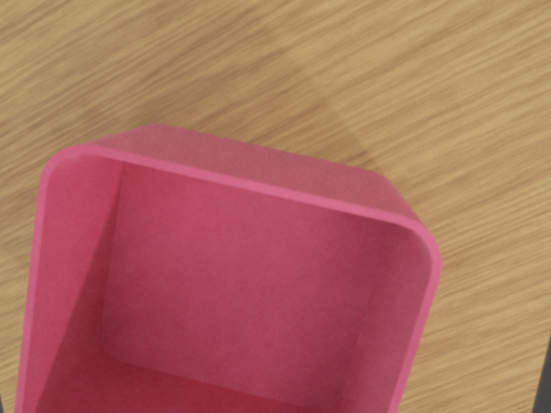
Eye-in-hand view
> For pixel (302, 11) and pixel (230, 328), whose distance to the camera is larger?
pixel (230, 328)
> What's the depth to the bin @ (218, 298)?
16.9cm
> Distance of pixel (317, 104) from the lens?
15.3cm
